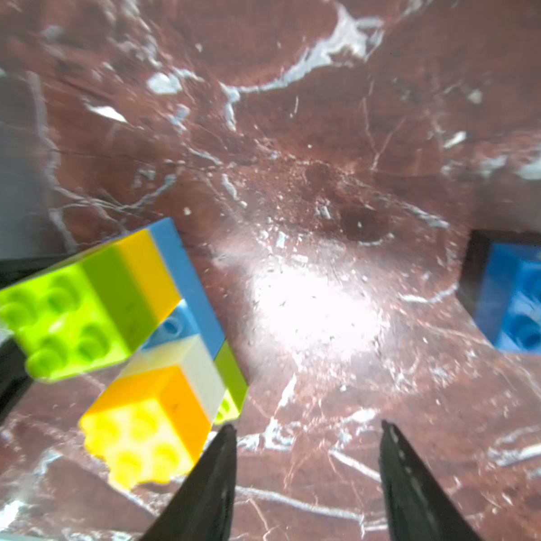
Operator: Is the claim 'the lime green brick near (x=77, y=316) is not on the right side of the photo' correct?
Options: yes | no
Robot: yes
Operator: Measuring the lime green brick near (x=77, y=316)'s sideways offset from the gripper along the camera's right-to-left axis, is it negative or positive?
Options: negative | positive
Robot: positive
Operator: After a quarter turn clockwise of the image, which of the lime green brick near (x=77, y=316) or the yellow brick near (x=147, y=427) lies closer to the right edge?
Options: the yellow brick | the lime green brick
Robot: the lime green brick
